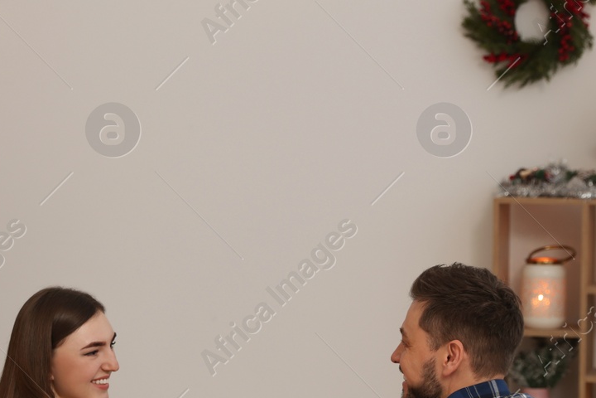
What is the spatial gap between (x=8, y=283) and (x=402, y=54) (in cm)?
167

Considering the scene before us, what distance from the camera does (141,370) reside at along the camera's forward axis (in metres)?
4.35

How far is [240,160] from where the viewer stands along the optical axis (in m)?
4.39

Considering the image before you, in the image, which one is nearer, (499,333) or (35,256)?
(499,333)

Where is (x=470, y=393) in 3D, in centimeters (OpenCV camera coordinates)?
(26, 29, 175)

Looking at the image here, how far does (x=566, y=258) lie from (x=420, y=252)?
0.53m

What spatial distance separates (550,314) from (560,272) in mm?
152

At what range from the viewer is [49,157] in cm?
435

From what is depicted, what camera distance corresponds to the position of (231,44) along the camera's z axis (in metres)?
4.39

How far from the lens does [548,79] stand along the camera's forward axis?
4394 millimetres

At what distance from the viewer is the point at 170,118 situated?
438 cm

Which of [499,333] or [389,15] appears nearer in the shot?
[499,333]

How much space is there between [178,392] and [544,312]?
1362 millimetres

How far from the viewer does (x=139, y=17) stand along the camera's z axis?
437 centimetres

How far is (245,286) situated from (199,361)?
12.8 inches

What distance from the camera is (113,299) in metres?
4.36

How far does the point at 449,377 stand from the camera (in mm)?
1779

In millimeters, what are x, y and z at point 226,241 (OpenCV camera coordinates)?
(-265, 158, 4389)

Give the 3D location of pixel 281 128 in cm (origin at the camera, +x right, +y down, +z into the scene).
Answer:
(-6, -26, 440)

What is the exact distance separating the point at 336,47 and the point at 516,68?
2.16ft

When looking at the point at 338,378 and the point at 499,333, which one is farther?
the point at 338,378
